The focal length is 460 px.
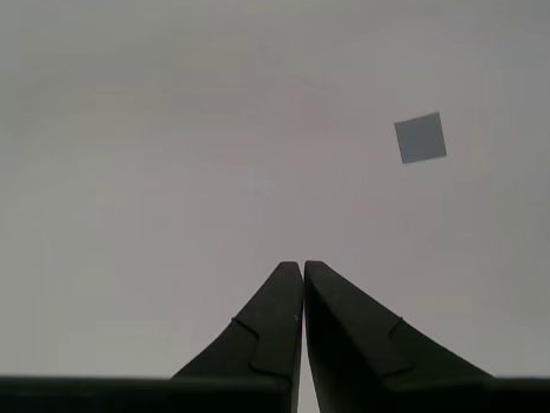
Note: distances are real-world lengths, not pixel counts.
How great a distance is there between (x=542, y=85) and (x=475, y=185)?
0.055 metres

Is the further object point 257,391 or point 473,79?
point 473,79

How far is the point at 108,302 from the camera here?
27.4 cm

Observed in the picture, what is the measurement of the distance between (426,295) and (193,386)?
0.217 metres

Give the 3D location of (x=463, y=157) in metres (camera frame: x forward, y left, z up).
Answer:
(0.229, -0.092, 0.024)

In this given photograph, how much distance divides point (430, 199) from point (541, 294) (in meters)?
0.066

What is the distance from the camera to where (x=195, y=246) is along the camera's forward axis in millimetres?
261

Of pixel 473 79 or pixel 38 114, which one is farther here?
pixel 38 114

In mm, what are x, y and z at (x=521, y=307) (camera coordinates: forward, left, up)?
(223, -116, -48)

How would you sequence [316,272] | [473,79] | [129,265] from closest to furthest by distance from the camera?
[316,272] < [473,79] < [129,265]

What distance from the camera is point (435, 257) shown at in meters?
0.232

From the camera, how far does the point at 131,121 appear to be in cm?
27.1

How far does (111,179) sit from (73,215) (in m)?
0.035

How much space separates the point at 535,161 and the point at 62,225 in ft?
0.871

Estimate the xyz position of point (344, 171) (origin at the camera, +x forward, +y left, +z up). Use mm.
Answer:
(242, -36, 19)

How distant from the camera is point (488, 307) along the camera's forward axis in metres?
0.226

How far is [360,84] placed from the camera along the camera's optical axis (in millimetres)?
240

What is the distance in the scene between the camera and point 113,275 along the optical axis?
273 mm

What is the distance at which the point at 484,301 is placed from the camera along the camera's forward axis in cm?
22.6

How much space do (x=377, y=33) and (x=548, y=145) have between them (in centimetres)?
9.8

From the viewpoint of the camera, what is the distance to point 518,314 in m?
0.223

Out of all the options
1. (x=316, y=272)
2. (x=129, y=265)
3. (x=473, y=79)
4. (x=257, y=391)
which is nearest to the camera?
(x=257, y=391)

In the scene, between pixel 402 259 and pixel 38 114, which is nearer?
pixel 402 259
